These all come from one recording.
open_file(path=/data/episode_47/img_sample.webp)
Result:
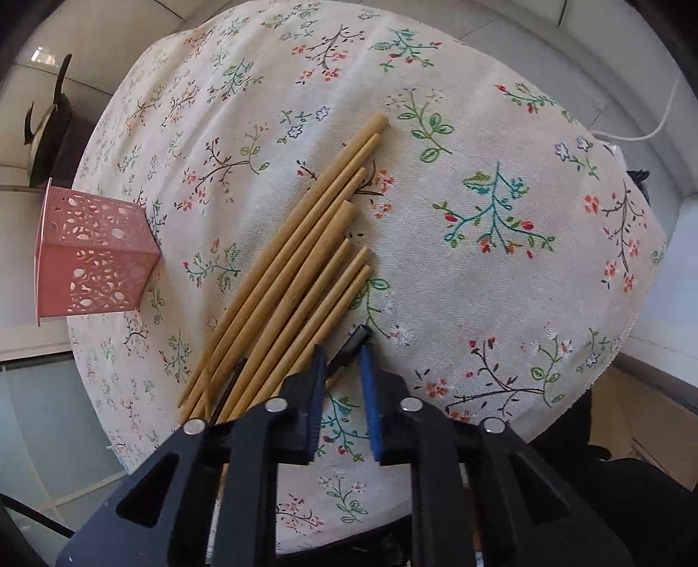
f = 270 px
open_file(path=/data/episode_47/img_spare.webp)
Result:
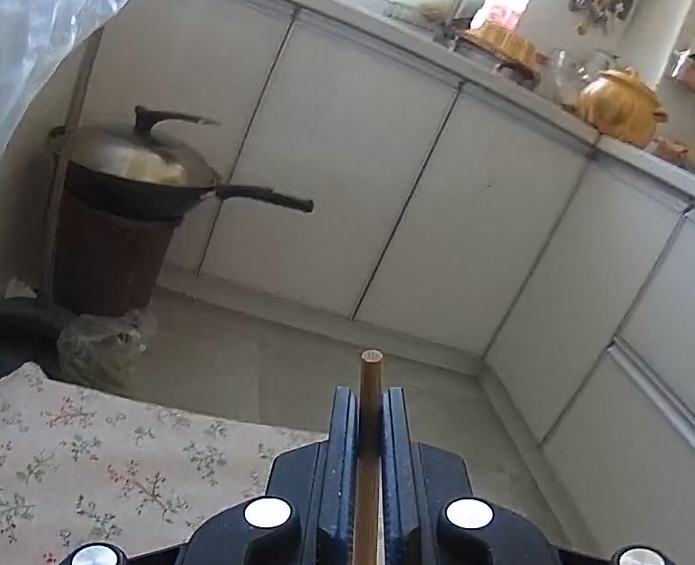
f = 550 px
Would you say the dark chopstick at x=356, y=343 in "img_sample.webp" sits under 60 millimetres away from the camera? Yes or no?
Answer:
No
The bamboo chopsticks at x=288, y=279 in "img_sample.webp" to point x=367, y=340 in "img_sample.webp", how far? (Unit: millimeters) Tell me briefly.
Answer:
Estimated: 49 millimetres.
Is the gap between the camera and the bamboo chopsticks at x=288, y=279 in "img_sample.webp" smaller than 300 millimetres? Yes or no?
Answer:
Yes
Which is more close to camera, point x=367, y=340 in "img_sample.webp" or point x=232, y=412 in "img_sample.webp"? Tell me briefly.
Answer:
Point x=367, y=340 in "img_sample.webp", it seems.
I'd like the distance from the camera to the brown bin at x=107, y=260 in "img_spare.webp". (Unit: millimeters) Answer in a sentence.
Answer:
It's 956 millimetres away.
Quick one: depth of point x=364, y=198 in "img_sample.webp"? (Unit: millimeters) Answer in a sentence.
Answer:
I'd estimate 123 millimetres.
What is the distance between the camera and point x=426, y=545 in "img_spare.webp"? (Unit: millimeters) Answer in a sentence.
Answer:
I'd say 79 millimetres.
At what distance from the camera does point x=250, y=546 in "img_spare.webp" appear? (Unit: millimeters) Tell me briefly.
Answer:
Around 74 millimetres.
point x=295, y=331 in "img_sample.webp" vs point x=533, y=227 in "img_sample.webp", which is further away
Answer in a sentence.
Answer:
Point x=295, y=331 in "img_sample.webp" is farther.
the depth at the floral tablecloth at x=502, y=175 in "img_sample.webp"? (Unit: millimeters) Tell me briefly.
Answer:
Somewhere near 100 millimetres.
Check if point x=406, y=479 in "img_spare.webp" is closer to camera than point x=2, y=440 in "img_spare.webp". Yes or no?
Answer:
Yes
